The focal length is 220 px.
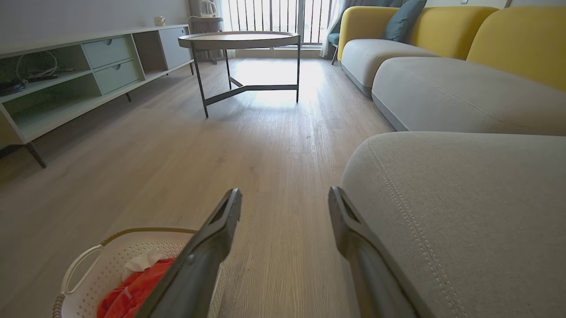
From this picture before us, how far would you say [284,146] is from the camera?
113.3 centimetres

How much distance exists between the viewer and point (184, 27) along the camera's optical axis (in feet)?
7.052

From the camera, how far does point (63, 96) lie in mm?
1335

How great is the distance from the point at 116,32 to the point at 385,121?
5.903ft

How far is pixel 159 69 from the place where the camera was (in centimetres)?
193.1

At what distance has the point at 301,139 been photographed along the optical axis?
1185 millimetres

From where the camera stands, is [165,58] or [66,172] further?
[165,58]

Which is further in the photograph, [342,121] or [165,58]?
[165,58]

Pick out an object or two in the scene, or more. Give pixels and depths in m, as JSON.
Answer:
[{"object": "round metal-legged coffee table", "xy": [241, 41], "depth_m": 1.228}, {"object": "seat", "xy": [464, 212], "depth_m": 0.268}]

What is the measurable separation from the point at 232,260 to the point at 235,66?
2.706 m

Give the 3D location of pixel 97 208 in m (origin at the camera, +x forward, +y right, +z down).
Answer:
(0.798, -0.687, 0.189)

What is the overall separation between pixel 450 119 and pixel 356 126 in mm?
582

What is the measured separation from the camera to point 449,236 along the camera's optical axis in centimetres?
24.8

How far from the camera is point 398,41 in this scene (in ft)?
6.728

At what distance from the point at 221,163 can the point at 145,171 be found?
13.47 inches

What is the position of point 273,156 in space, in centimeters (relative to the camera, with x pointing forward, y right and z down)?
(105.5, -4.2, -0.6)

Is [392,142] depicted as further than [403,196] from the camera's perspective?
Yes

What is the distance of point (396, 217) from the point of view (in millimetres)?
310
